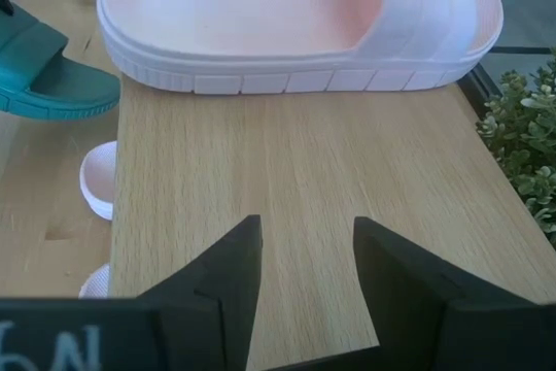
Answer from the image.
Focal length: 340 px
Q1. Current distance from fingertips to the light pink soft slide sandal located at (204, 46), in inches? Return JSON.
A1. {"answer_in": 4.3}

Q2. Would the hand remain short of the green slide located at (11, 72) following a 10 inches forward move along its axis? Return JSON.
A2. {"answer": false}

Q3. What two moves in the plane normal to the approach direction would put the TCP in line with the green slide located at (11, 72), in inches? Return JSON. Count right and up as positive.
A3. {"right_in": -8.0, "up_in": 1.9}

